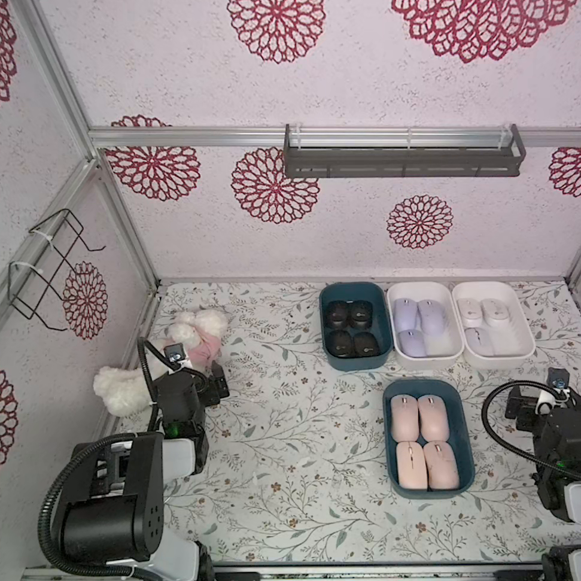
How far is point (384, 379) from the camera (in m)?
1.032
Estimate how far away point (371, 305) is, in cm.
116.4
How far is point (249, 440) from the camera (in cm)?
94.5
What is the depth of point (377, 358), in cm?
105.0
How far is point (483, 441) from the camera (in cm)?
94.2
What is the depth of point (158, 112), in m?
0.915
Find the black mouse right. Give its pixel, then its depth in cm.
(334, 312), 113.2 cm
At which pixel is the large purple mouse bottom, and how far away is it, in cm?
(434, 315), 112.3 cm
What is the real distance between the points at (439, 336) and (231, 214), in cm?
60.2
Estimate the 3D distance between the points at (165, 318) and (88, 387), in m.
0.273
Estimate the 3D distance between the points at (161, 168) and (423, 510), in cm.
92.3
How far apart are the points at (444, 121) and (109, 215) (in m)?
0.800
